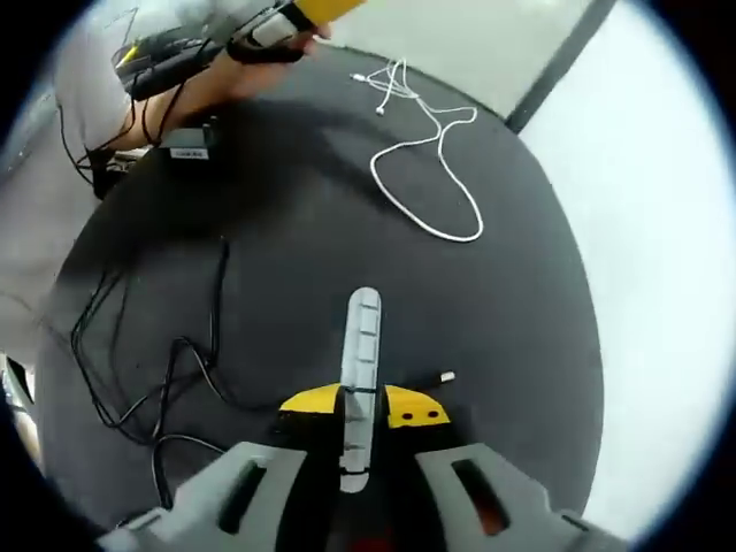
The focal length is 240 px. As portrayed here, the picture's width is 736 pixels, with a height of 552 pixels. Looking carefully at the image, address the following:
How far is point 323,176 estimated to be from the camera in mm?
201

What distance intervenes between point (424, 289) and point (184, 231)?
7.31 inches

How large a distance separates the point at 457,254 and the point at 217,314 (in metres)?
0.195

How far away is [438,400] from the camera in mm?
143

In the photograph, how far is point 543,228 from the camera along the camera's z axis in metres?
0.313

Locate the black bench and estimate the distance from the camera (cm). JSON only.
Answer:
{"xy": [506, 276], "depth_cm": 22.1}

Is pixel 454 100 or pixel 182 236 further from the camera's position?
pixel 454 100

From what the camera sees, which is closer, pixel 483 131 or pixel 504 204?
pixel 504 204

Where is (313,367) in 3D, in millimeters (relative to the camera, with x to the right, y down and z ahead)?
(-31, 53, 131)

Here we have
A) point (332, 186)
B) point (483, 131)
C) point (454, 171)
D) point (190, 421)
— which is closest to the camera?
point (190, 421)

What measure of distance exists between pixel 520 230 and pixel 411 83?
1.534ft

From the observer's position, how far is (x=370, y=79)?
381 mm

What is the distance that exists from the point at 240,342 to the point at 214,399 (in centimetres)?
3.9

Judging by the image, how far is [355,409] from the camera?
0.398 feet

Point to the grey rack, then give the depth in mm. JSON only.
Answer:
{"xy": [361, 385], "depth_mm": 126}

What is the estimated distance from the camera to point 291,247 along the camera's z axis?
0.161m

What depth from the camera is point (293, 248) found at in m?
0.161

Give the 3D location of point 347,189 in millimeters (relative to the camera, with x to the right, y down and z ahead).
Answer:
(-16, -76, 203)

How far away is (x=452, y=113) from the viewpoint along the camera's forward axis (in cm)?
42.5
